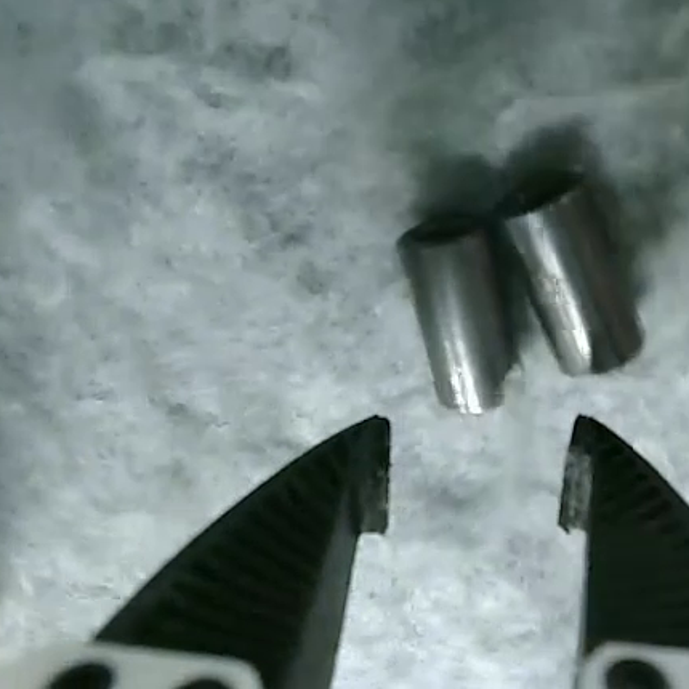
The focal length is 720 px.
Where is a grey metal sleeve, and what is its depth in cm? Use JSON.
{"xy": [447, 255], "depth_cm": 12.6}
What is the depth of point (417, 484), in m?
0.162
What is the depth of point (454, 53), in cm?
12.5
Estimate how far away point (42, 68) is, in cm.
12.7
